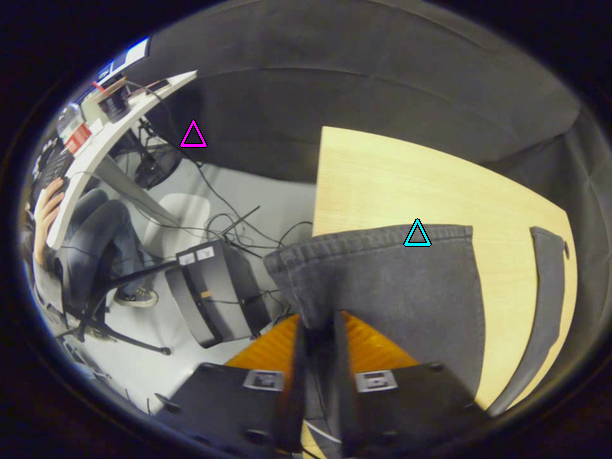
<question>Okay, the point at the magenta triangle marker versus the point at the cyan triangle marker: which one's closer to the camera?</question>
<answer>point at the cyan triangle marker</answer>
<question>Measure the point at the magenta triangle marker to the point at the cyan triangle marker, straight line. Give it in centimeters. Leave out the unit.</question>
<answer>114.7</answer>
